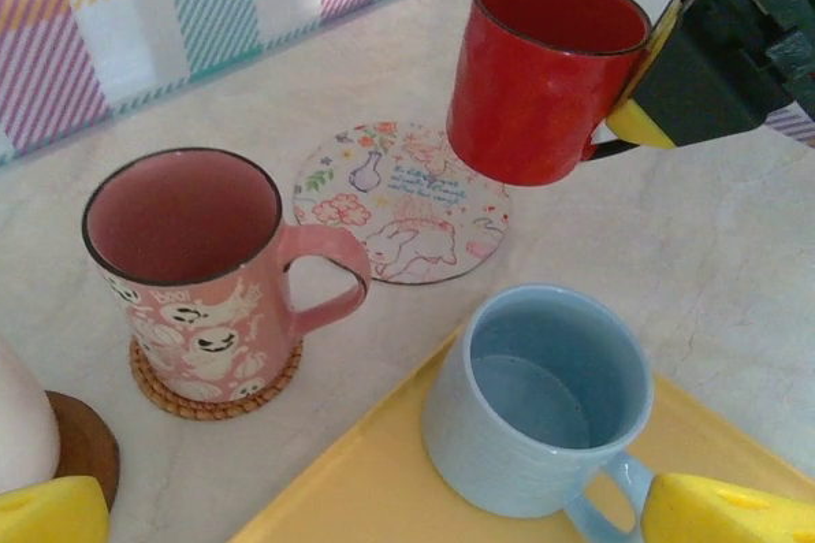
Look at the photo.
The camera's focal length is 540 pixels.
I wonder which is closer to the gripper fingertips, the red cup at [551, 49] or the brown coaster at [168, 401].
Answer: the red cup
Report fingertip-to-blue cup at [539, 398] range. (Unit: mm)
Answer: 255 millimeters
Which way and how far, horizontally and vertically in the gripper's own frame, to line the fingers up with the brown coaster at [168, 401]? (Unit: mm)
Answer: 118 millimeters to the left, 117 millimeters down
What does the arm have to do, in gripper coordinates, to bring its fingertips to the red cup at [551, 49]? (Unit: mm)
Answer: 80 millimeters to the right, 70 millimeters up, 191 millimeters forward
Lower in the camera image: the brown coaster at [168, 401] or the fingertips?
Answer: the fingertips
